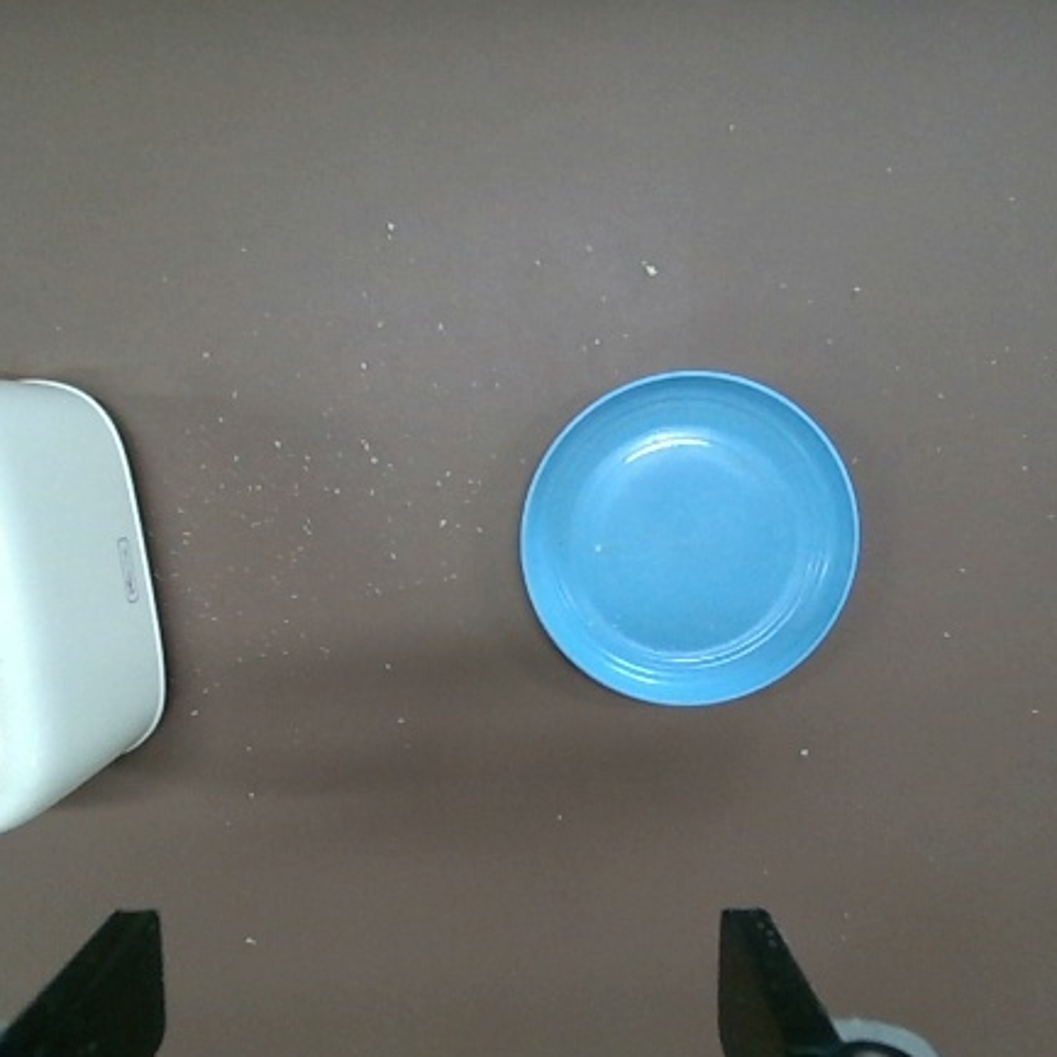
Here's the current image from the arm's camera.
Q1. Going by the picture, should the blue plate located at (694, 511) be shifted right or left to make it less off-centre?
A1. left

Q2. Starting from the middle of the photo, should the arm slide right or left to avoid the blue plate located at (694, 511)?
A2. left

